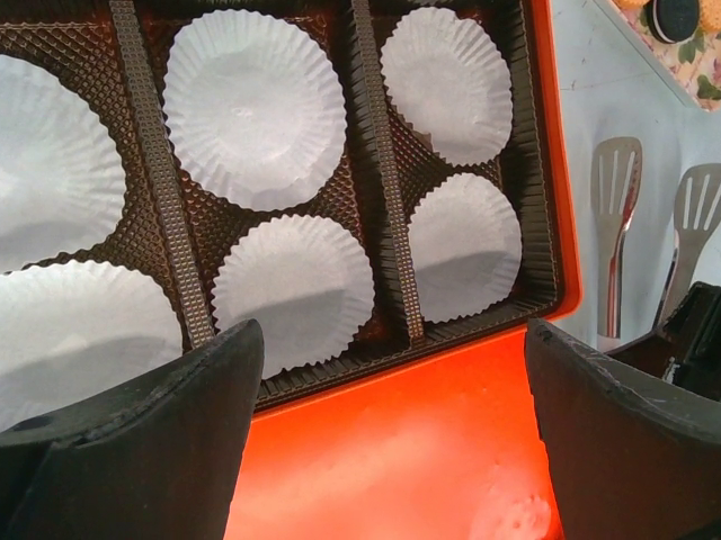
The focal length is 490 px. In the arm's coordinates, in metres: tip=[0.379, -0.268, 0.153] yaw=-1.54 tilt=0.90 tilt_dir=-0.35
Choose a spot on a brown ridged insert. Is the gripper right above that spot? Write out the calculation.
Brown ridged insert: at (55, 34)
Where the gripper would land: (293, 290)
Error right in the picture: about -0.105 m
Error up in the picture: about 0.119 m
Picture right, in the arm's axes = (cos(yaw), sin(yaw)) = (cos(-1.54), sin(-1.54)) = (0.031, -1.000)
Picture up, in the arm's axes = (-sin(yaw), cos(yaw)) = (1.000, 0.031)
Move = error right * picture right + error up * picture up = -0.105 * (0.031, -1.000) + 0.119 * (1.000, 0.031) = (0.116, 0.109) m
New position = tip + move = (0.379, -0.268) + (0.116, 0.109) = (0.495, -0.159) m
Length of the move = sqrt(0.116^2 + 0.109^2) = 0.159 m
Lined up (within 0.02 m)? 0.159 >= 0.02, so no
